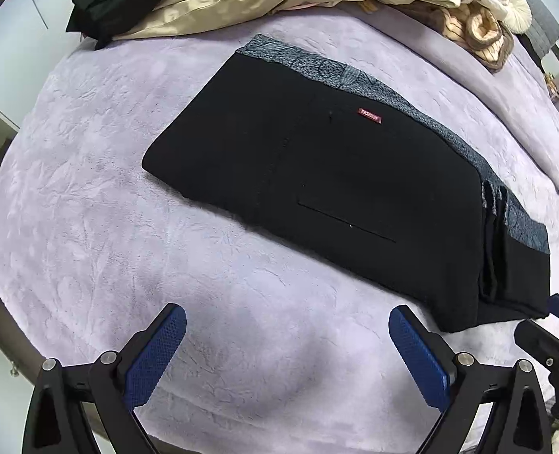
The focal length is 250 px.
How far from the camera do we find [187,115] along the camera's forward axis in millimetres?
184

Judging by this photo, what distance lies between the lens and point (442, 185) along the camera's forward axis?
0.663 feet

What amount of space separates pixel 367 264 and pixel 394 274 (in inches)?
1.10

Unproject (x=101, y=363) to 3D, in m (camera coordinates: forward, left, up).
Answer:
(0.058, 0.062, -0.046)

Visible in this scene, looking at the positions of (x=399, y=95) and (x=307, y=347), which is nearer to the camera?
(x=307, y=347)

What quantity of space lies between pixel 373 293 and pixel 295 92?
0.188m

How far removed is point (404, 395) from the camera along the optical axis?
0.572ft

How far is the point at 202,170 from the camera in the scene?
17.8cm

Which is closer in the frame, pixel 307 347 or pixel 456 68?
pixel 307 347

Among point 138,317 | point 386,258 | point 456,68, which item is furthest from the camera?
point 456,68

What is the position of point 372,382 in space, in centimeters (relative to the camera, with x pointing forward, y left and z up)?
(17.4, -8.1, -13.6)

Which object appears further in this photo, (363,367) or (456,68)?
(456,68)

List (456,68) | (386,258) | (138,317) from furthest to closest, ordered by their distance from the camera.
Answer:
(456,68) > (386,258) > (138,317)

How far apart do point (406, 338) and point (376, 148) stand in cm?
16.3

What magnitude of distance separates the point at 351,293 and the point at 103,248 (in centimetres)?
20.9

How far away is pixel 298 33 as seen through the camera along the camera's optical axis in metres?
0.228

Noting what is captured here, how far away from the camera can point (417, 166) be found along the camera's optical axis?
0.655 feet

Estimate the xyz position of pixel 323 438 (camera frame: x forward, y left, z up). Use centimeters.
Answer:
(15.4, -3.7, -18.5)

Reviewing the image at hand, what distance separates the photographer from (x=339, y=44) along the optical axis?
0.233m

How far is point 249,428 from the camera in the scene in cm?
15.2

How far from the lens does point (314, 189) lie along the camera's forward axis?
190 millimetres

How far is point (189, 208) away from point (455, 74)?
0.436 m

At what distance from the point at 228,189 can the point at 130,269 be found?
0.101m
